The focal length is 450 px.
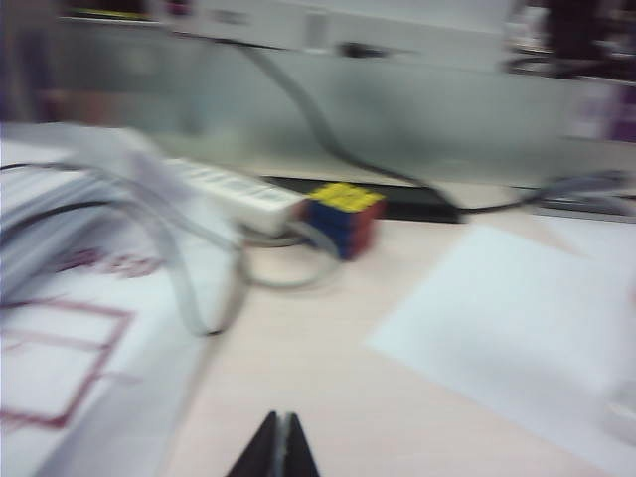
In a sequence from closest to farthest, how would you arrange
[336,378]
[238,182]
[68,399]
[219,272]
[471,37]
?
[68,399] < [336,378] < [219,272] < [238,182] < [471,37]

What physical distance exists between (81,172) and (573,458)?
41.8cm

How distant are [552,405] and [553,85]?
488 millimetres

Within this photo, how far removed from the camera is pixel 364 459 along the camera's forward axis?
10.58 inches

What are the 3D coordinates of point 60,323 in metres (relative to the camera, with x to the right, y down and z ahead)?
(-0.175, 0.055, 0.298)

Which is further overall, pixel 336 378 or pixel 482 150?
pixel 482 150

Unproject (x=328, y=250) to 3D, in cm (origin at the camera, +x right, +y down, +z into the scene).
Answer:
(0.2, 1.1, 43.9)

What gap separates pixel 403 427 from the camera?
29.2cm

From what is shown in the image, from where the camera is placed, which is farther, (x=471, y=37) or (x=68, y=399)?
(x=471, y=37)

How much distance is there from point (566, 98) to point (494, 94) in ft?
0.346

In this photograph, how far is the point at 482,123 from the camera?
0.663 m

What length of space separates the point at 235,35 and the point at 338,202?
1.619ft

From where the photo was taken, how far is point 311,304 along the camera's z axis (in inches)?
15.47

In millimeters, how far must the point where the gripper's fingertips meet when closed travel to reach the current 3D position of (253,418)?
208

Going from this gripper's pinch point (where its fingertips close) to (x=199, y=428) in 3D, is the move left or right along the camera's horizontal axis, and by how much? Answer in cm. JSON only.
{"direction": "left", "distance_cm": 6.8}

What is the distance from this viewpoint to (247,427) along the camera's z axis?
27.9 centimetres

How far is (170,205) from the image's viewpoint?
0.423 meters

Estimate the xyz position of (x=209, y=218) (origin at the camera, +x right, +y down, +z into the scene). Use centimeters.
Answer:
(-10.8, -2.0, 41.4)

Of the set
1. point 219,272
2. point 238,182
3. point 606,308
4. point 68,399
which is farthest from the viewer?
point 238,182

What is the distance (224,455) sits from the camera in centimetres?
26.1

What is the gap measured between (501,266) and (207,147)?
1.412 ft

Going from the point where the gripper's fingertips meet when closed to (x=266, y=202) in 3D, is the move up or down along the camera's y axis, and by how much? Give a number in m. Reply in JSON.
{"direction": "up", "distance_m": 0.077}

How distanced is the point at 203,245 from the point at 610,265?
447mm

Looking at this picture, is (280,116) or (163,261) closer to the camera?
(163,261)

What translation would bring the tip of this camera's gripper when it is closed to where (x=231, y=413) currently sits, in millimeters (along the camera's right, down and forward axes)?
(-51, 72, 192)

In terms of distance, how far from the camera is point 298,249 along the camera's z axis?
472mm

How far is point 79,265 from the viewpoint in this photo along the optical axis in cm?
34.9
